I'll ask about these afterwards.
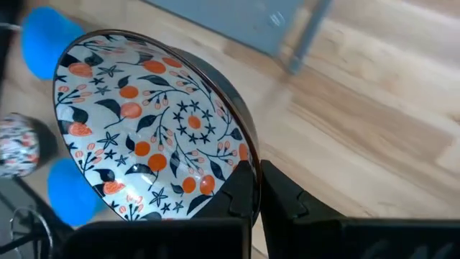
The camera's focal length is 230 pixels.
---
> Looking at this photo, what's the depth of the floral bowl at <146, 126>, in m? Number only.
0.154
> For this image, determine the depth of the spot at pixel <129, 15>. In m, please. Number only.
0.381
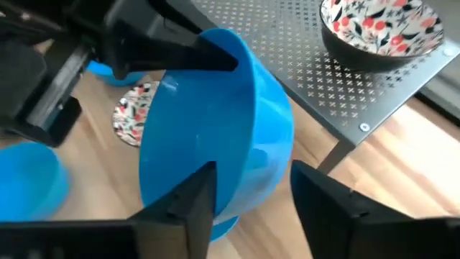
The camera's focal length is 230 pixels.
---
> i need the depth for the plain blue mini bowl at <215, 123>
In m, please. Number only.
0.188
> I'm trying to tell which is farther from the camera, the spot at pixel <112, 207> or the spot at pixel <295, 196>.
spot at pixel <112, 207>
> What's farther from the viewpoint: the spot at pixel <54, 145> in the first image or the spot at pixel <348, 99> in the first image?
spot at pixel <54, 145> in the first image
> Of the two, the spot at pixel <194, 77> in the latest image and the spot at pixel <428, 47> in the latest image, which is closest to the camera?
spot at pixel <194, 77> in the latest image
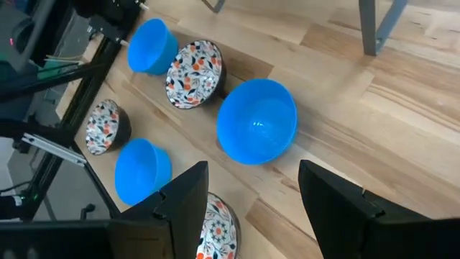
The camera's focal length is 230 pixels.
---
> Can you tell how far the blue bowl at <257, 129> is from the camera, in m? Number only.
0.359
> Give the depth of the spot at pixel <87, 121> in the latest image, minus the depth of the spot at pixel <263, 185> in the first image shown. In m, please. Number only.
0.560
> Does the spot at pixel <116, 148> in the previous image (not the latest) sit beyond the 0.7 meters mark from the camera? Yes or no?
no
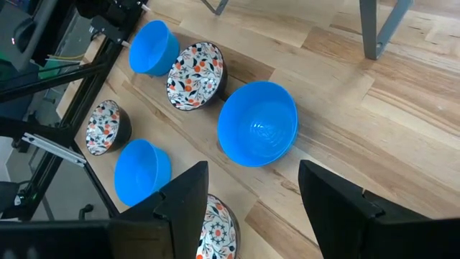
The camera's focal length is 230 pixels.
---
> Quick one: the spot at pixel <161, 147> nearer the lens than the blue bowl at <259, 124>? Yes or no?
no
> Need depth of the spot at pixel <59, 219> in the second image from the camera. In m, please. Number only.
0.325
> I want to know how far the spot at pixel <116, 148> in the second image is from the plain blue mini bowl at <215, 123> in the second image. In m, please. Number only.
0.266
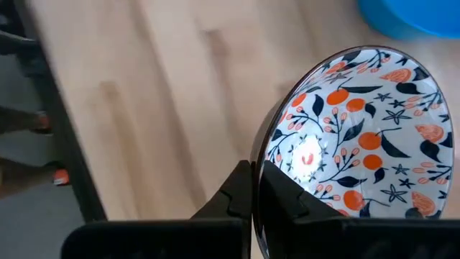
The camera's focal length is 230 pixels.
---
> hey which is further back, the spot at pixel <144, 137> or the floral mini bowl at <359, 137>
spot at pixel <144, 137>
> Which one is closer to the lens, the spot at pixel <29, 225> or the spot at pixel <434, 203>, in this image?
spot at pixel <434, 203>
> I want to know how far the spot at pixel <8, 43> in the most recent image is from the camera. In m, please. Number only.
0.176
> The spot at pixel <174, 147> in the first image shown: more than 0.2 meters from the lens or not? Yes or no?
no
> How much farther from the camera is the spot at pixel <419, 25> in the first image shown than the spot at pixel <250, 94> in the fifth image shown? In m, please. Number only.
0.043
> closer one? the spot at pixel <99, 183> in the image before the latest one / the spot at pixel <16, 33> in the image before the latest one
spot at pixel <99, 183> in the image before the latest one
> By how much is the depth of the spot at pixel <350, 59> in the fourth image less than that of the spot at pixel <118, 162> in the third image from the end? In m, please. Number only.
0.140
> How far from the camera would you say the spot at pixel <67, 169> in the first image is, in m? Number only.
0.428
